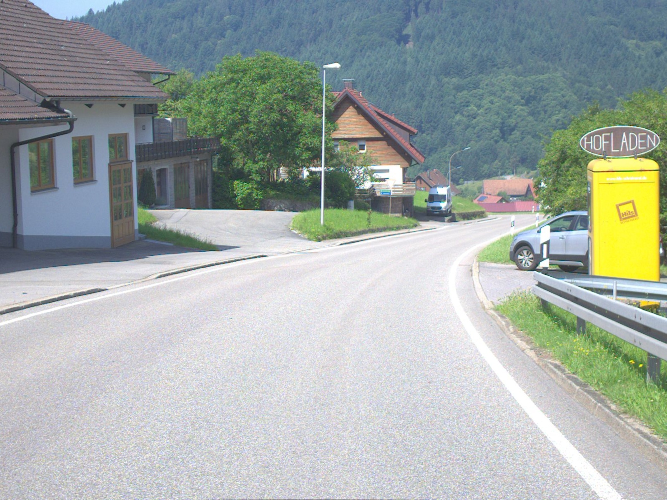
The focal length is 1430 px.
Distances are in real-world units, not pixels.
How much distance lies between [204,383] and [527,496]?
5.40 m

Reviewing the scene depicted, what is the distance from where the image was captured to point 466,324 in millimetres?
20104

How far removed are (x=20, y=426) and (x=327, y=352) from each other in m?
6.09

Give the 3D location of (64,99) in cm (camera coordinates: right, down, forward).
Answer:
(-723, -402, 3830)

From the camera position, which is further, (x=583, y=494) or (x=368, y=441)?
(x=368, y=441)

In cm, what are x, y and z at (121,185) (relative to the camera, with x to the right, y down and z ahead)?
(-714, -217, 4800)

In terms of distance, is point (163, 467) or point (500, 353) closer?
point (163, 467)

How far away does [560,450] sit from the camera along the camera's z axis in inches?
375

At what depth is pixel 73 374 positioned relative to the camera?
1356cm

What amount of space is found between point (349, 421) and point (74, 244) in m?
33.2

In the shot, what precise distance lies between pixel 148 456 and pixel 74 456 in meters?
0.47

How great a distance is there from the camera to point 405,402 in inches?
469

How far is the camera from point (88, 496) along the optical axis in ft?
25.7

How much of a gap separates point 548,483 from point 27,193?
32.7 metres

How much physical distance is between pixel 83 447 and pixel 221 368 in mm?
4729

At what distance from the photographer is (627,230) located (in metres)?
21.9

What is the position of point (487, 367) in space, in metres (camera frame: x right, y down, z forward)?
(1.57, 1.20, 14.66)

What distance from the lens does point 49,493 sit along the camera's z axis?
311 inches

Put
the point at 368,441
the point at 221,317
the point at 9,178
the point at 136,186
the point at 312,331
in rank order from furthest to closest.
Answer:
the point at 136,186 > the point at 9,178 > the point at 221,317 > the point at 312,331 > the point at 368,441

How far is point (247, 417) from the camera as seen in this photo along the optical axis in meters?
10.8

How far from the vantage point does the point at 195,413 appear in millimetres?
11100

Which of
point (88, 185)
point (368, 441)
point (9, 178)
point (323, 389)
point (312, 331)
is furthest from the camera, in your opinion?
point (88, 185)

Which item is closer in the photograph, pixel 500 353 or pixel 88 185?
pixel 500 353
